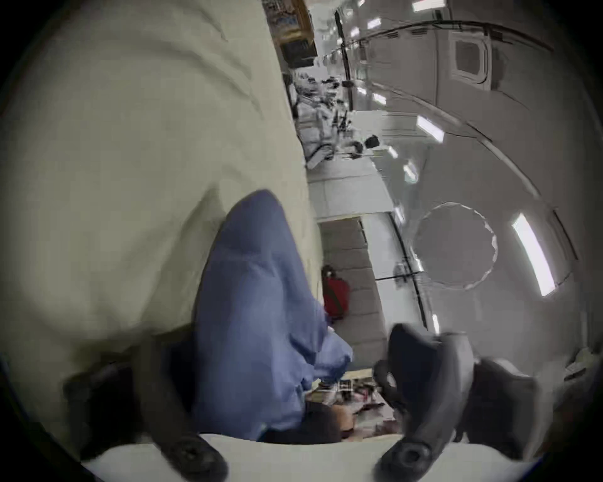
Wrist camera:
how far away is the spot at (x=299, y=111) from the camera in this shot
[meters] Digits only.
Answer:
3.9
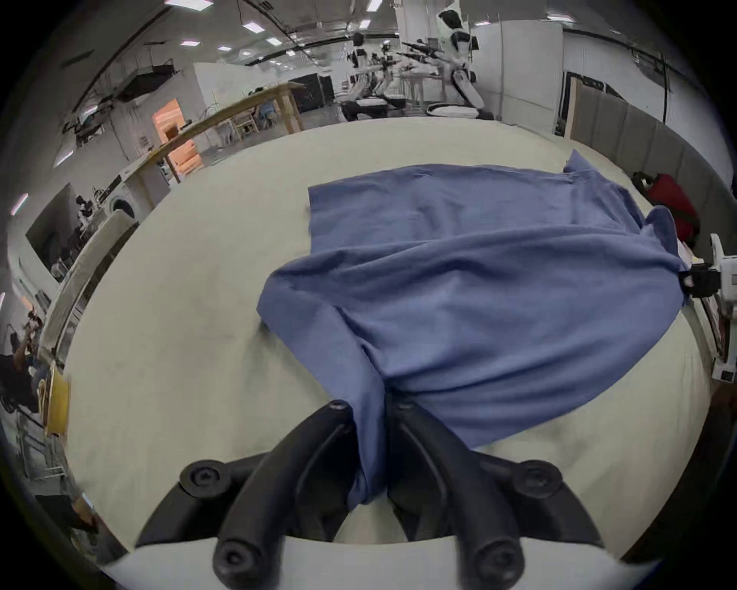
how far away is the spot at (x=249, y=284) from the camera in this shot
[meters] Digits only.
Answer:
0.2
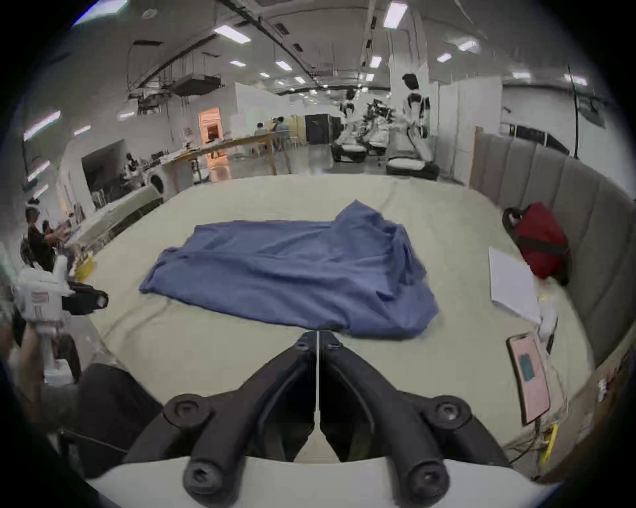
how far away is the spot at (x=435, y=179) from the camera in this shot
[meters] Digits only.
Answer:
2.0
